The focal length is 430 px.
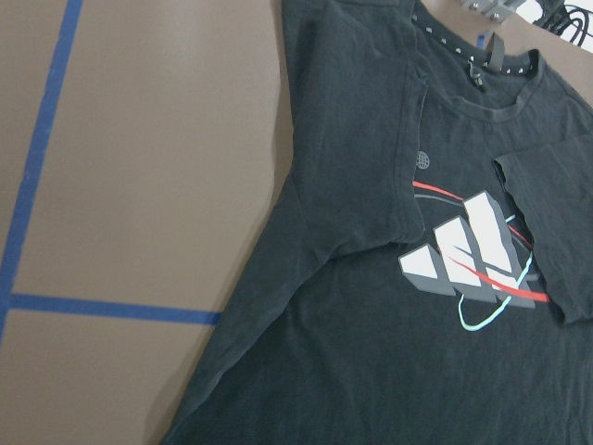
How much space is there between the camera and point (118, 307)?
0.288 meters

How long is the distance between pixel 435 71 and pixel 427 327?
0.264 m

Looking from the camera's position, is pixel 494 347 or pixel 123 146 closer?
pixel 123 146

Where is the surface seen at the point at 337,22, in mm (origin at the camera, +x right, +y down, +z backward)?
(39, -194, -413)

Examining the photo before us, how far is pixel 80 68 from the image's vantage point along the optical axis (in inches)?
12.22

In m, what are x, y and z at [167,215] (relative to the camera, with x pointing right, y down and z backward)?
(-0.094, -0.007, -0.313)

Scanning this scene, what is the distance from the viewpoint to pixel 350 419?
33.4 cm

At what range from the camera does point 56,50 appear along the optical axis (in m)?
0.307

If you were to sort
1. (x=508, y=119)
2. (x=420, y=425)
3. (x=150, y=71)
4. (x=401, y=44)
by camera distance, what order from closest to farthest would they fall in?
(x=150, y=71) → (x=420, y=425) → (x=401, y=44) → (x=508, y=119)

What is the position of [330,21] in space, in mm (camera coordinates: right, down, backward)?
(31, -190, -403)

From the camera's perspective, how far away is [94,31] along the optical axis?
32.0cm

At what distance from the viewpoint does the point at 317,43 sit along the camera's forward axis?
379 mm

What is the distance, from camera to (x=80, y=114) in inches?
11.96

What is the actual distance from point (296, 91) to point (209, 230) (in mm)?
143

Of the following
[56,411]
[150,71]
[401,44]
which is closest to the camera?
[56,411]

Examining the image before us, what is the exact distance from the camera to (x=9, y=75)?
0.291 metres

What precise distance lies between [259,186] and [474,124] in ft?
0.836

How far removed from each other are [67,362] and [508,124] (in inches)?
18.69

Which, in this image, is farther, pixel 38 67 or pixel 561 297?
pixel 561 297

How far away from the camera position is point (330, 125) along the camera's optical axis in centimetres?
37.8

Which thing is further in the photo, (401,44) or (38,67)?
(401,44)

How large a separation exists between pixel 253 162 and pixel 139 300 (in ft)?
0.450

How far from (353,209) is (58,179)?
0.224 m
